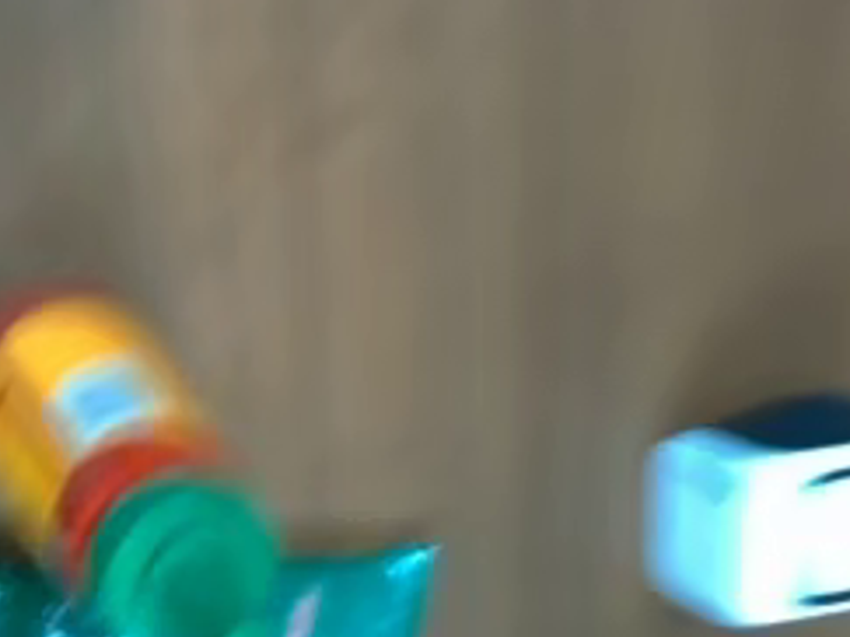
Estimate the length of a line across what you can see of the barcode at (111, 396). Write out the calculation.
True size ≈ 2.7 cm
Edges: (53, 423), (145, 381)
Size in the image = √((145 − 53)² + (423 − 381)²) = 101 px
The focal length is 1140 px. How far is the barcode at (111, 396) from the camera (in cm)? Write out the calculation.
Distance from the camera = focal length × true size ÷ size in the image = 1140 × 2.7 ÷ 101 = 30.5 cm
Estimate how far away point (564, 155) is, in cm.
45.7
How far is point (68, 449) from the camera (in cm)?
29.7
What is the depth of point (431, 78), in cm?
41.6
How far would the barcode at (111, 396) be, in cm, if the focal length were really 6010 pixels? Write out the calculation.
Distance from the camera = focal length × true size ÷ size in the image = 6010 × 2.7 ÷ 101 = 160.7 cm
